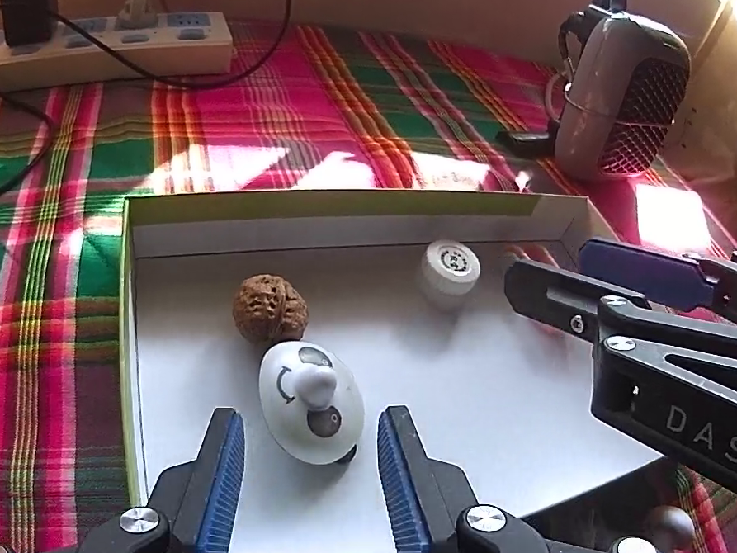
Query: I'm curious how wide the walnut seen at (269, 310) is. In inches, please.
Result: 1.1 inches
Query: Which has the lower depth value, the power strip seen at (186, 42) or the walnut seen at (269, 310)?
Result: the walnut
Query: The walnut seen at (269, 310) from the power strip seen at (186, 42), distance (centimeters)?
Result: 24.2 centimeters
